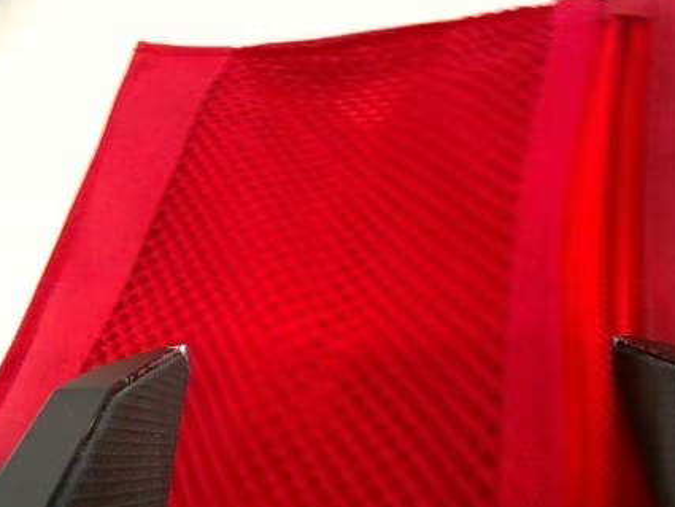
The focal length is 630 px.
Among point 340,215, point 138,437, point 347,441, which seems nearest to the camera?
point 138,437

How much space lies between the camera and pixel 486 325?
0.106 meters

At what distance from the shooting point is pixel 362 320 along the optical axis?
0.118 metres

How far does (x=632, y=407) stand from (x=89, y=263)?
127mm

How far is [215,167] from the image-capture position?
0.518 feet

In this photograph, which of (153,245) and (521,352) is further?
(153,245)

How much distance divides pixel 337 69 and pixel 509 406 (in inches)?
4.19

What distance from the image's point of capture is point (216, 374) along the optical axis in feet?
0.397

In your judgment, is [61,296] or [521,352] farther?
[61,296]

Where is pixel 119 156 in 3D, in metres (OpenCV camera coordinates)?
(-0.061, -0.027, 0.178)

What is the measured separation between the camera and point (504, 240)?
114 mm

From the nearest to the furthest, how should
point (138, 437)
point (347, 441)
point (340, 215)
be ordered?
point (138, 437) → point (347, 441) → point (340, 215)

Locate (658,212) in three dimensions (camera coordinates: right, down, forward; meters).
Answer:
(0.058, -0.007, 0.111)

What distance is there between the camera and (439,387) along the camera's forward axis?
0.102m

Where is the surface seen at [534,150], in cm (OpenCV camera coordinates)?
(3.9, -2.0, 12.5)

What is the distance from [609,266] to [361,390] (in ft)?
0.156

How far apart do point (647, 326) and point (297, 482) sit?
6.2 cm

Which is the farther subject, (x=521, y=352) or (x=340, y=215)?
(x=340, y=215)

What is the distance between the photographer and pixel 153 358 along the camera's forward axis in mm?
92

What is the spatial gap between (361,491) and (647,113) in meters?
0.092

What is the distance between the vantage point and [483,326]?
0.348ft

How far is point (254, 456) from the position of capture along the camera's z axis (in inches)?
4.20

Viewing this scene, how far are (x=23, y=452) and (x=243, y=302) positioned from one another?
0.068 m
